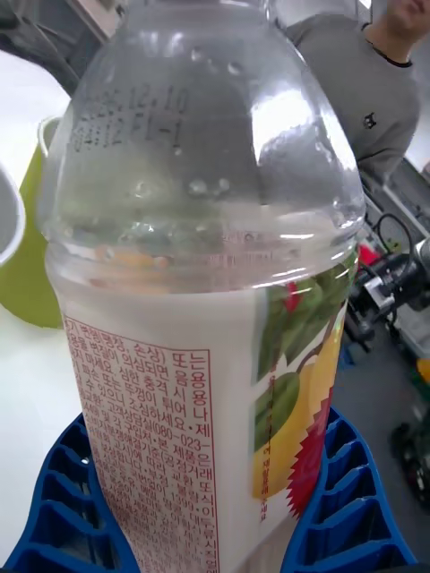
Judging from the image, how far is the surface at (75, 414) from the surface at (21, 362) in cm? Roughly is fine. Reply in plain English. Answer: Straight line: 10 cm.
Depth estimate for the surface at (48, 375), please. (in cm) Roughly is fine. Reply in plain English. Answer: Estimated at 45 cm.
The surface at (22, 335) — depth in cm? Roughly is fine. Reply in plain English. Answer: It's 47 cm away.
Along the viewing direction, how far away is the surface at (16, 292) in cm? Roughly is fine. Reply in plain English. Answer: Roughly 45 cm.
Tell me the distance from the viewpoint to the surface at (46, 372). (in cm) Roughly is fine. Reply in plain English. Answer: It's roughly 46 cm from the lens.
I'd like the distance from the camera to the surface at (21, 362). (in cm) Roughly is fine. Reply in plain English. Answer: I'd estimate 44 cm.
